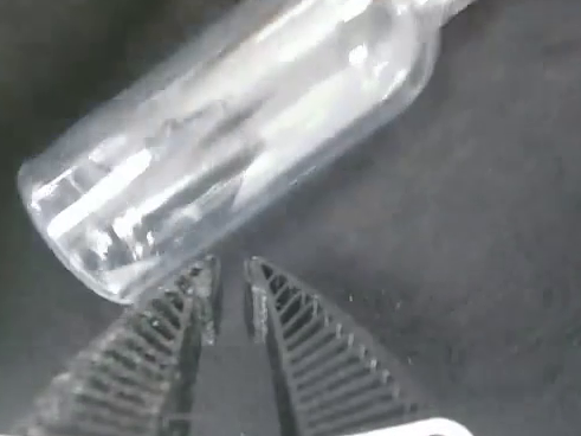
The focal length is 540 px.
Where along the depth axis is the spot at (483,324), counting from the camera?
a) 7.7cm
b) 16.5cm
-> b)
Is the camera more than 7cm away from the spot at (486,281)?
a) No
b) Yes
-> b)
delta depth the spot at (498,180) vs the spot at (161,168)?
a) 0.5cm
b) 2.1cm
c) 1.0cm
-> b)
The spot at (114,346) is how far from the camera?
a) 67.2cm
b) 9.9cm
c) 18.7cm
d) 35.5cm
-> b)
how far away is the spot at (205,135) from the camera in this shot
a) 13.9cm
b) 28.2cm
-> a)
